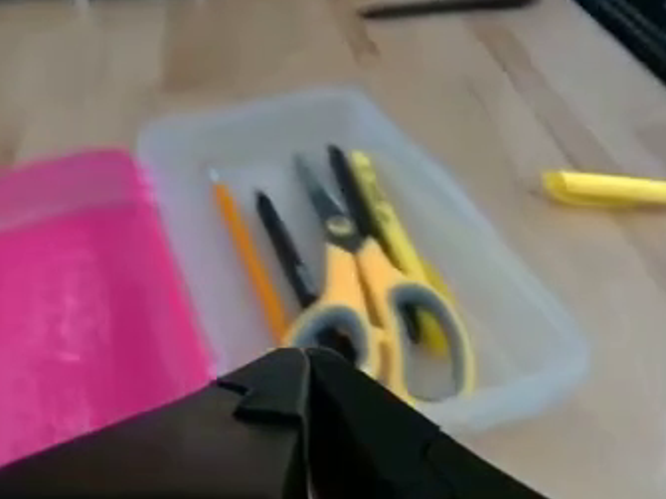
<question>distance from camera to the spot at pixel (370, 167)?</question>
<answer>14.3 inches</answer>
<question>The spot at pixel (480, 289): less than 8 inches from camera? (Y/N)</question>
<answer>N</answer>
<question>I'd like the distance from the camera to the spot at pixel (561, 58).</question>
<answer>19.0 inches</answer>
<question>Along the viewing direction, how far away is the spot at pixel (183, 344)?</question>
<answer>11.1 inches</answer>
<question>How far away does the spot at pixel (354, 167) sit from the point where this was shot?</question>
<answer>14.2 inches</answer>
